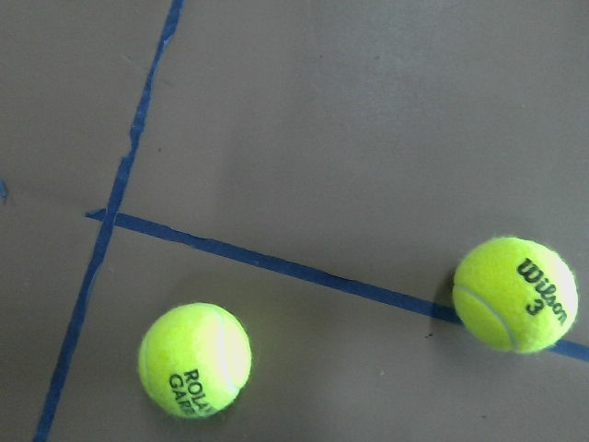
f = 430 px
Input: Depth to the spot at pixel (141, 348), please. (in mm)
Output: It's about 258 millimeters away.
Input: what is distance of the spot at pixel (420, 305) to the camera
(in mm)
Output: Around 299 millimeters.
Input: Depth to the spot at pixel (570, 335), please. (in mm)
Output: The camera is 293 millimeters from the spot at pixel (570, 335).
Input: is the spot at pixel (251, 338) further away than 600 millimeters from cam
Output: no
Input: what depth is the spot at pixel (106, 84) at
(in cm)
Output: About 32.2 centimeters.
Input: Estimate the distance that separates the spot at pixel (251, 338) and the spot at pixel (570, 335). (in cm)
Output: I get 22.1 centimeters.
